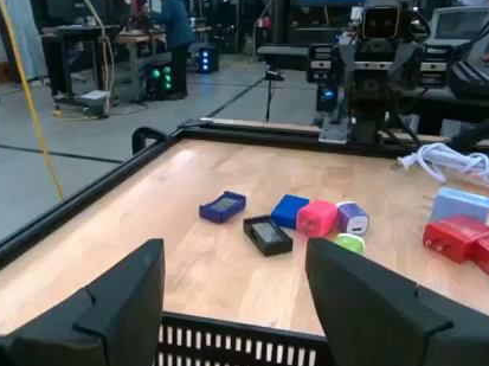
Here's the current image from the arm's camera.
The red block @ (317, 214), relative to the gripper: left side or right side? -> Right
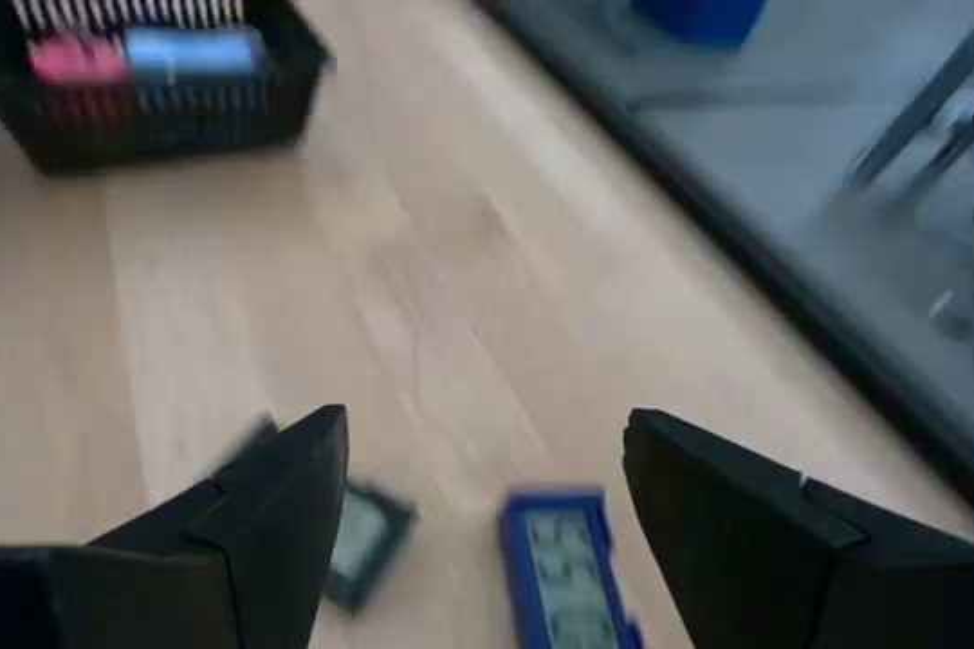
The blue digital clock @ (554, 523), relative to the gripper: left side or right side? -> Right
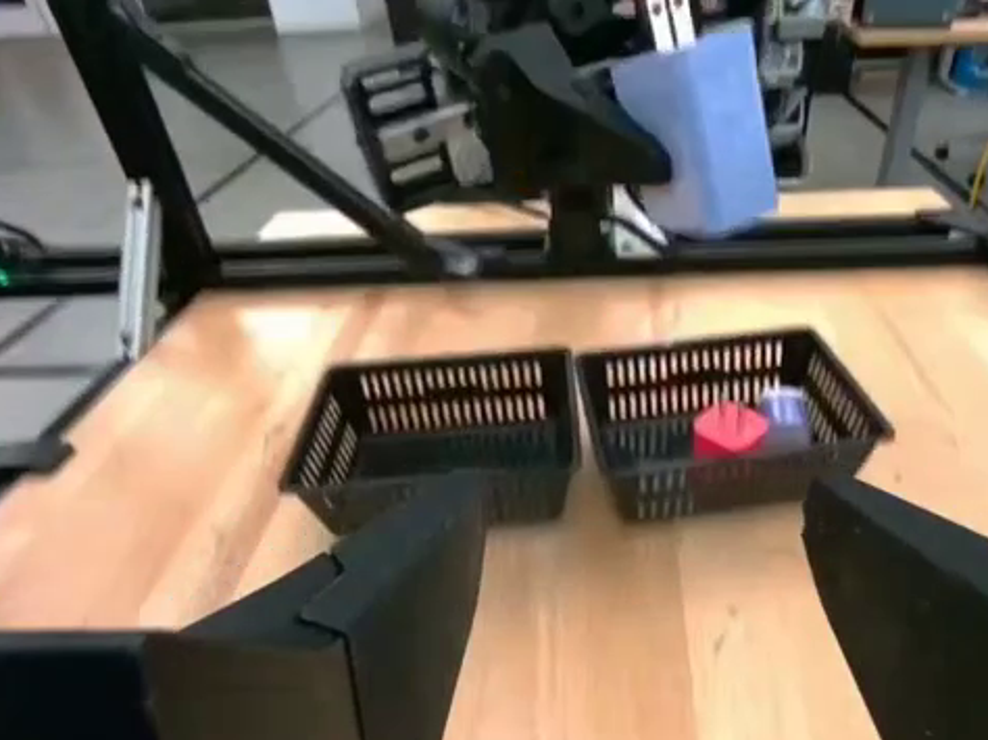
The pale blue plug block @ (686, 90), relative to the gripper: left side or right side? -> Right
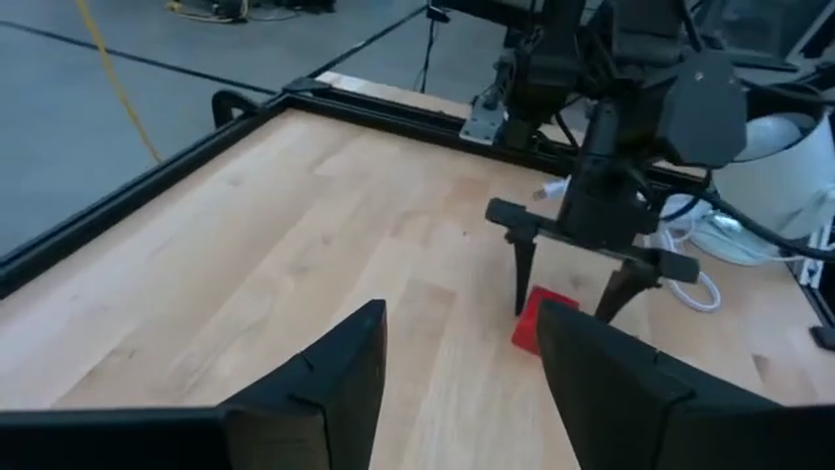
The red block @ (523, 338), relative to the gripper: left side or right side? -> Right
